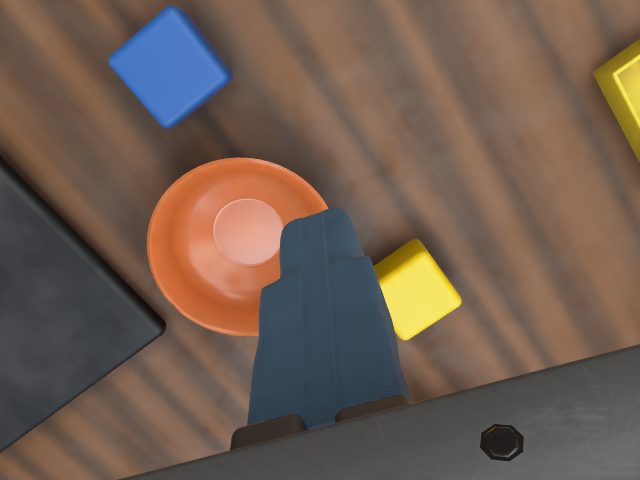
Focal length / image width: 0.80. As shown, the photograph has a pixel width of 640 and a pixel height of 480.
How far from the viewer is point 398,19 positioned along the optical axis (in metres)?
0.33

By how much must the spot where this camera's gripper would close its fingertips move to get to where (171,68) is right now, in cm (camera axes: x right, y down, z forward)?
(-8.7, -9.9, 14.5)

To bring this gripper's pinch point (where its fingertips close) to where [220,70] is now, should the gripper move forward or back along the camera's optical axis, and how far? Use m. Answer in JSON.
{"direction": "forward", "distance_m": 0.147}

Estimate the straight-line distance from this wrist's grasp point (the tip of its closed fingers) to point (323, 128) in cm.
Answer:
20.6

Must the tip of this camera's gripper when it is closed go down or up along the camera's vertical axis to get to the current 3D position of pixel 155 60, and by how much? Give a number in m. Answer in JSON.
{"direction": "up", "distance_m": 0.103}

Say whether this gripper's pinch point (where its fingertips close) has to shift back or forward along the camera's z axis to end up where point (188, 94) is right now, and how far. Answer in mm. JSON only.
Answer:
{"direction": "forward", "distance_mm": 150}

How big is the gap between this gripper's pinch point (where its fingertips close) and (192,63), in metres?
0.19

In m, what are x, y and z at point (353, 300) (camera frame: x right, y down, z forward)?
(0.007, 0.013, 0.109)

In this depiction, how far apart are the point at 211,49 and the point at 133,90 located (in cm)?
5.2

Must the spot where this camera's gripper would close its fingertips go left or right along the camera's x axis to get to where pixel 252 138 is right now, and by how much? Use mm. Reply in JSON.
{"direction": "left", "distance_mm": 46}

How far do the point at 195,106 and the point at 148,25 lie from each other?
5.0cm

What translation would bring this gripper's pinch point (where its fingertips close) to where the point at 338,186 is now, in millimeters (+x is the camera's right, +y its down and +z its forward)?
(12, -38, 206)

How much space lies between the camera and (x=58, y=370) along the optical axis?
1.255ft

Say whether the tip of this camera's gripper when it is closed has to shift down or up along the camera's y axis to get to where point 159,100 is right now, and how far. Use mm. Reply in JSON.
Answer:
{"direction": "up", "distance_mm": 82}

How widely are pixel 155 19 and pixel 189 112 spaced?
0.05 metres

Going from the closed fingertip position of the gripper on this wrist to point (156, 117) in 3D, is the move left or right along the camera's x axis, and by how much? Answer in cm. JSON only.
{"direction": "left", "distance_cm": 9.8}

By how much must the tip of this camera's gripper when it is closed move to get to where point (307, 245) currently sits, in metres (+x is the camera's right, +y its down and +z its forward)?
(-0.004, 0.001, -0.019)

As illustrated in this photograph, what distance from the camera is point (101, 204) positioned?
14.06 inches

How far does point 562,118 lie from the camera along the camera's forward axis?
1.156 feet

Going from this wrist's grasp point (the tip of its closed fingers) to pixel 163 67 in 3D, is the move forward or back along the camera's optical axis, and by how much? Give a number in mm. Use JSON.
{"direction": "forward", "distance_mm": 144}
